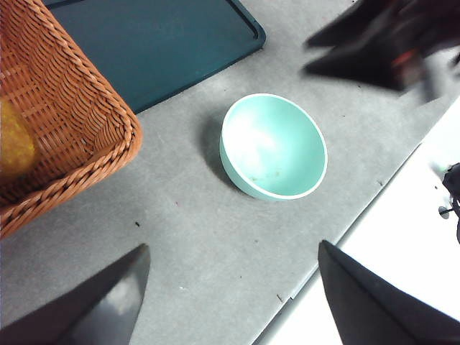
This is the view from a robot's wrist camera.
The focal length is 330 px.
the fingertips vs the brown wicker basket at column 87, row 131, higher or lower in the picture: Lower.
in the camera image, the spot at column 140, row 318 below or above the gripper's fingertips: Below.
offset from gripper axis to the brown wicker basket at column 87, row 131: 13.8 cm left, 0.1 cm up.
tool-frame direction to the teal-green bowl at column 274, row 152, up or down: Down.
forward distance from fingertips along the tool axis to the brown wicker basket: 19.2 cm.
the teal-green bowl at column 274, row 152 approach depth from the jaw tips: 27.7 cm.
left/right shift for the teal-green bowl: 4.6 cm right.
